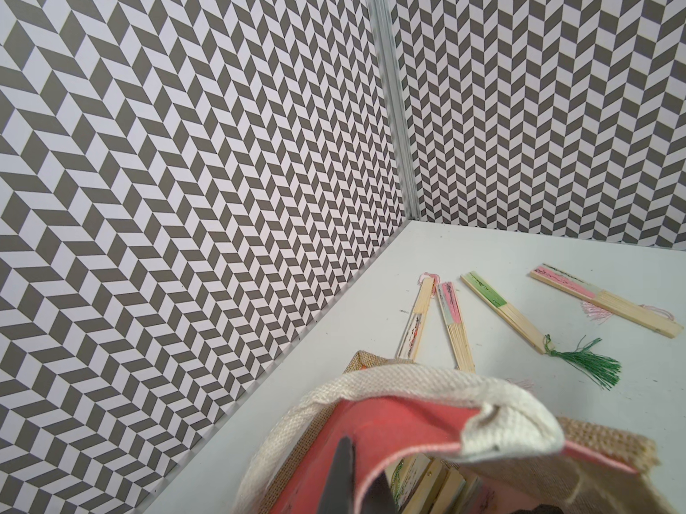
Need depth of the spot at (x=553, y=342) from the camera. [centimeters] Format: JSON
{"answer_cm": 45.2}
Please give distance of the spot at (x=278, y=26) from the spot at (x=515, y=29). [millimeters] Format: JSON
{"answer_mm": 417}
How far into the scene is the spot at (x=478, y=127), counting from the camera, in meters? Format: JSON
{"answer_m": 0.684}
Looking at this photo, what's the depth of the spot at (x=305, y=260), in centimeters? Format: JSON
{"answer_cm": 63.5}
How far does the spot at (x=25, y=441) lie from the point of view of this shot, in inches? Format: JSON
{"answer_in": 13.3}
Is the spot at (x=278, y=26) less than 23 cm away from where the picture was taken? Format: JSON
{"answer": false}
